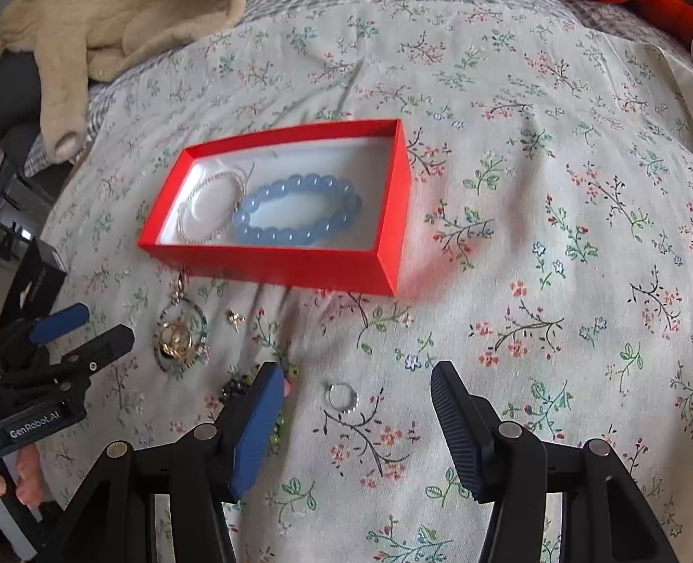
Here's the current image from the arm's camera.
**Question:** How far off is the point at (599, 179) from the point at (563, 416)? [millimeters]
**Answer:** 181 millimeters

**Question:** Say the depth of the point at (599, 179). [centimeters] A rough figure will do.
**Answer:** 18 centimeters

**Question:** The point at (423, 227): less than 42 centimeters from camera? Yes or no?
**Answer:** yes

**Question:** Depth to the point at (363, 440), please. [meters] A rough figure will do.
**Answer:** 0.16 meters

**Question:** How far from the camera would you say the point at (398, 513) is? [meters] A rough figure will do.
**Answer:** 0.14 meters

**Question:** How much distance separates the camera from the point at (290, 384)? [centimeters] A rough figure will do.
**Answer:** 18 centimeters

